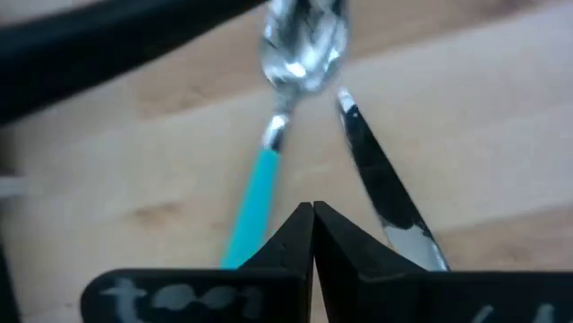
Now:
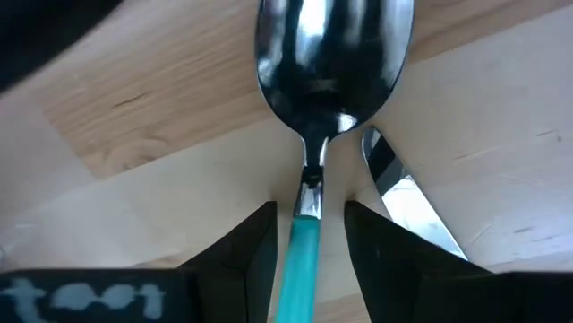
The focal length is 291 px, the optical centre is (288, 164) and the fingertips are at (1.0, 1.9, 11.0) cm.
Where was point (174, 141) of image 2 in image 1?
[208, 95]
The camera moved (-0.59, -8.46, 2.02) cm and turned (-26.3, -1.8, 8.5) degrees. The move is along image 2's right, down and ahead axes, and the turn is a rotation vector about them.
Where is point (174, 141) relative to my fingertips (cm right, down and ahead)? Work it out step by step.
Same point in image 1: (208, 95)
Lens distortion: small
Without the rotation = (208, 95) rotated by (26.3, 1.8, -8.5) degrees = (176, -58)
Shift in y = -58 - 141 = -199 px
Pixels from centre = -58 - 164 = -222 px
Depth = (focal length * move down - pixels from centre * move ahead) / shift = (291 * (-8.46) - (-222) * 2.02) / (-199) = (-2461.86 - (-448.44)) / (-199) = -2013.42 / (-199) = 10.1 cm
Right of the camera = (x - centre x) * depth / focal length = (174 - 288) * 10.1 / 291 = -4.0 cm
Down from the camera = (y - centre y) * depth / focal length = (141 - 164) * 10.1 / 291 = -0.8 cm
Offset = (right, down, depth) - fingertips = (-4.0, -0.8, 10.1) - (1.0, 1.9, 11.0) = (-5.0, -2.7, -0.9) cm
Between the fingers? no
